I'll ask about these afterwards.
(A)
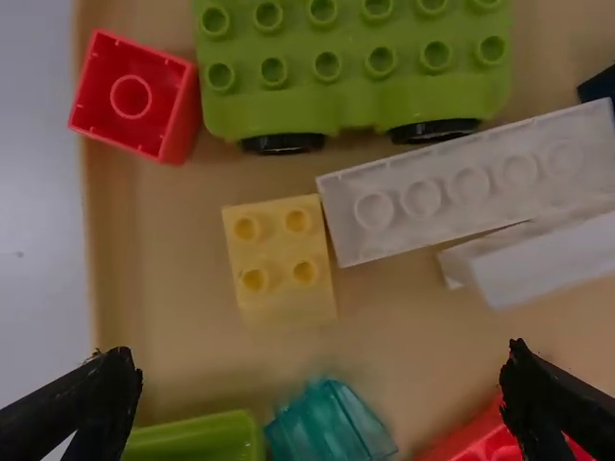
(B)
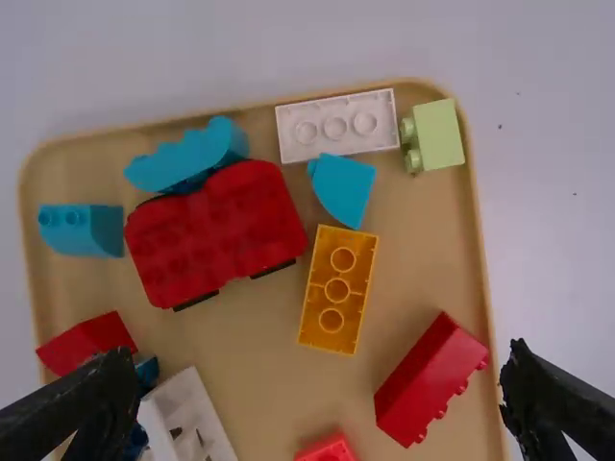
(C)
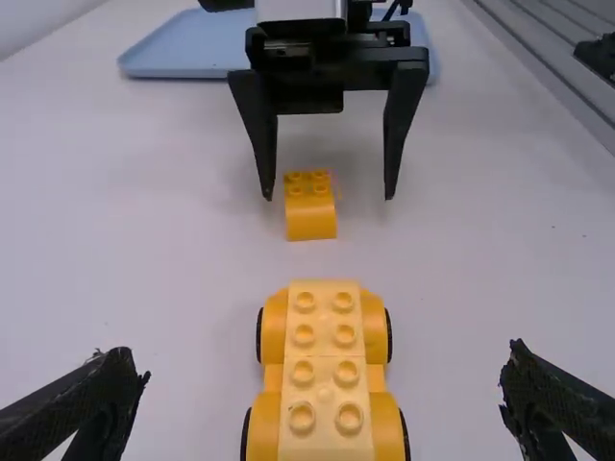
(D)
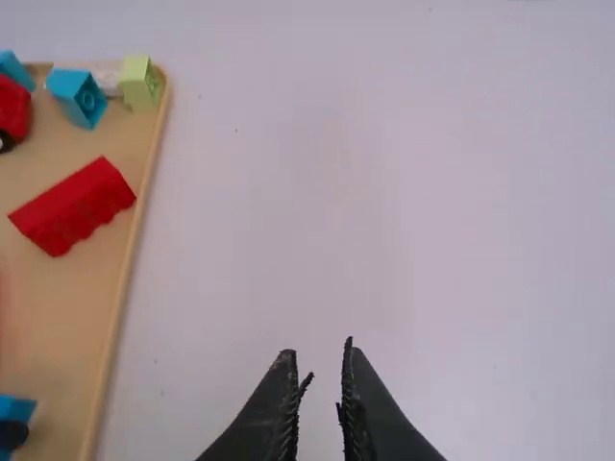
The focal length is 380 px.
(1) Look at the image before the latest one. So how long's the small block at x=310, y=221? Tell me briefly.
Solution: 48 mm, roughly.
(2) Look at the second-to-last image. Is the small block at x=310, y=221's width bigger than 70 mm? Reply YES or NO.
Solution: NO
